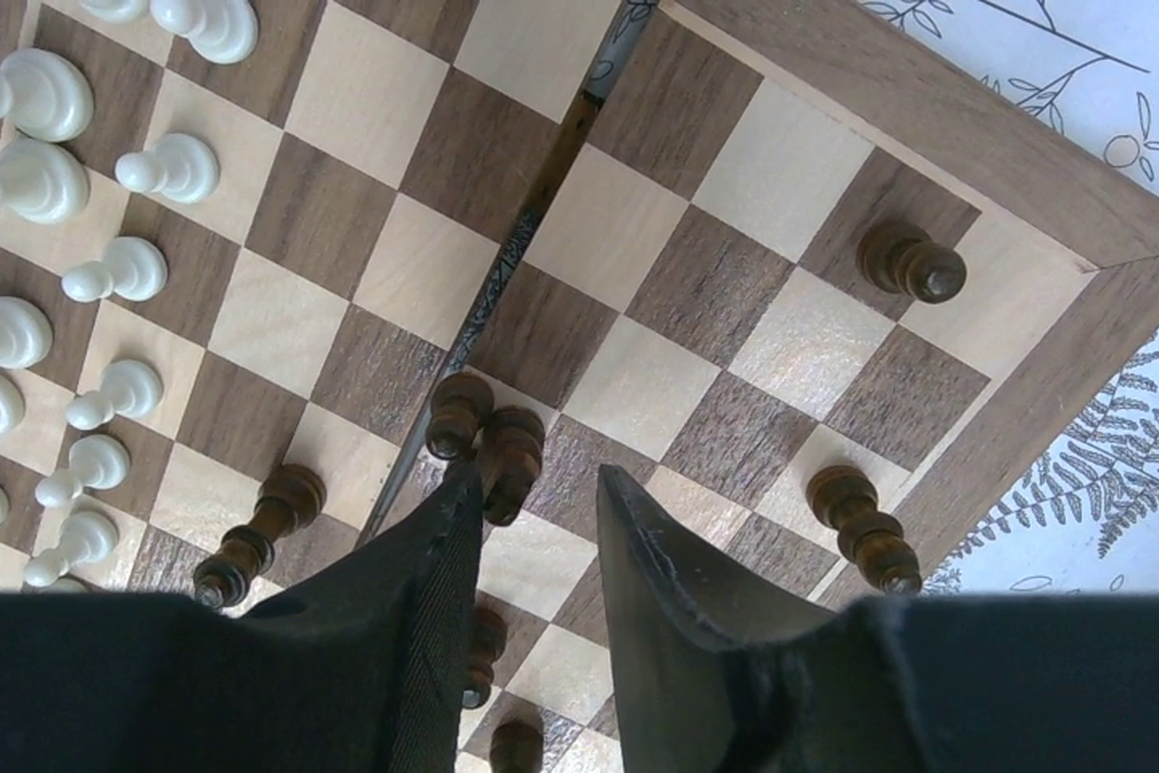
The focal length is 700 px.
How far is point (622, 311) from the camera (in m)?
0.17
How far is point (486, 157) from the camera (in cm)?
16.1
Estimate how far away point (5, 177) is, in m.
0.15
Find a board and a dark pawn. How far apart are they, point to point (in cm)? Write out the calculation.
Board: pixel (715, 366), depth ≈ 17.6 cm
Dark pawn: pixel (842, 498), depth ≈ 17.4 cm
Difference across the image ≈ 4.6 cm
Depth difference = 17.6 − 17.4 = 0.2 cm
Total distance = √(difference across the image² + depth difference²) = √(4.6² + 0.2²) = 4.6 cm
